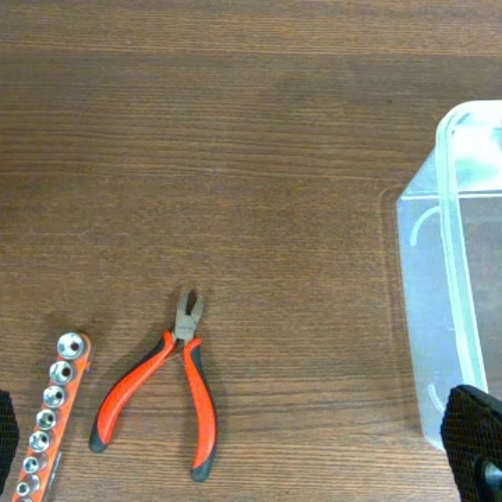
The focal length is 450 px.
[request] What lateral offset do the fingertips have to make up to be aligned with the orange socket rail at column 50, row 417? Use m. Number only. Count right as positive.
[reply] -0.107
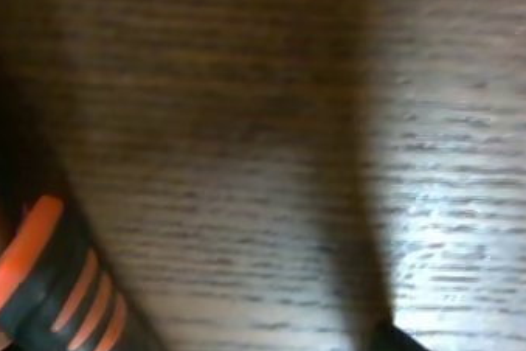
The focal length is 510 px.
[request] What lateral offset do the fingertips have to make up to be aligned with the orange-and-black pliers at column 39, row 297? Use m. Number only. Use signs: + is right.
[reply] -0.024
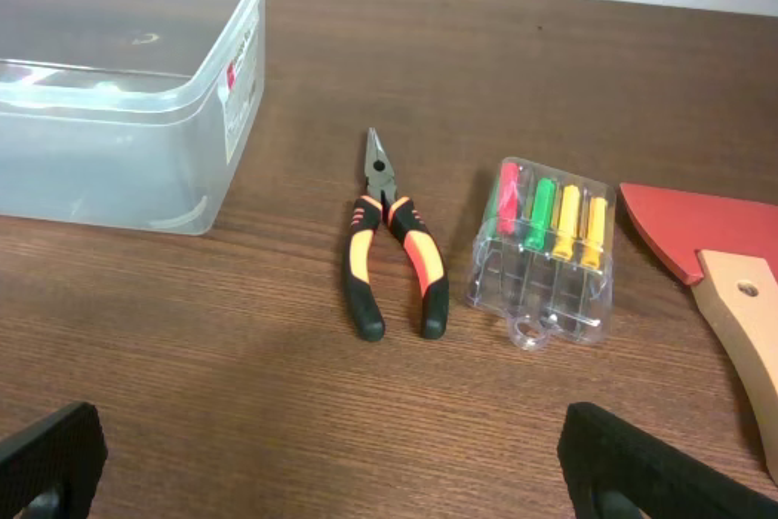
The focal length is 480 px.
[request] What lateral offset do the fingertips have to make up to be aligned with the orange blade at column 719, row 223? Use m. Number only. Positive means right.
[reply] +0.235
